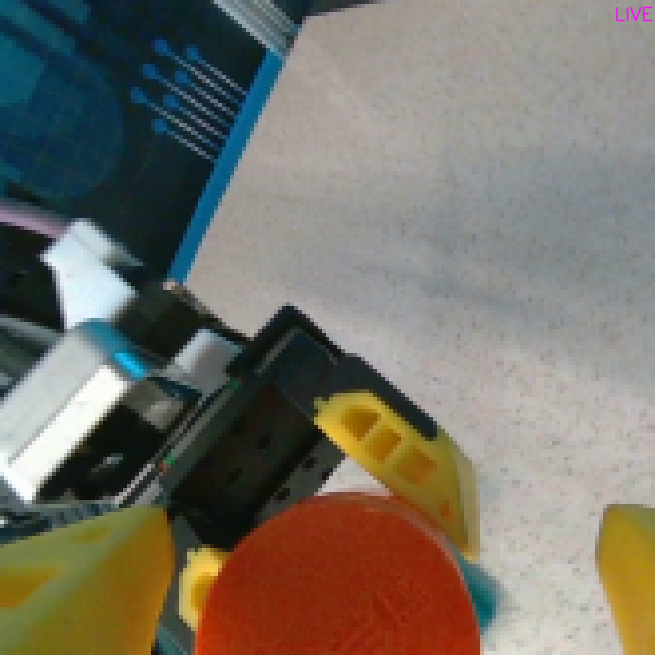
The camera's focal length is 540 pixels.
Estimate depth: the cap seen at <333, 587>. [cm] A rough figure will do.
9 centimeters
